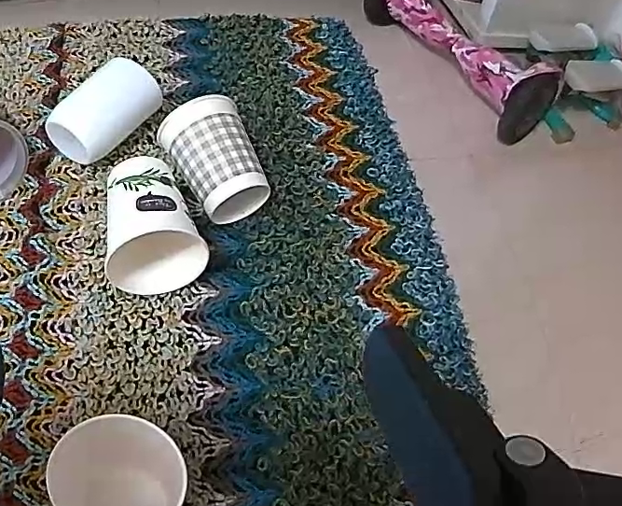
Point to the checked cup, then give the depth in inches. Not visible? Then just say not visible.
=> 215,159, 16.7 in
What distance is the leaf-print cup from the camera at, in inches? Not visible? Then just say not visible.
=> about 14.3 in
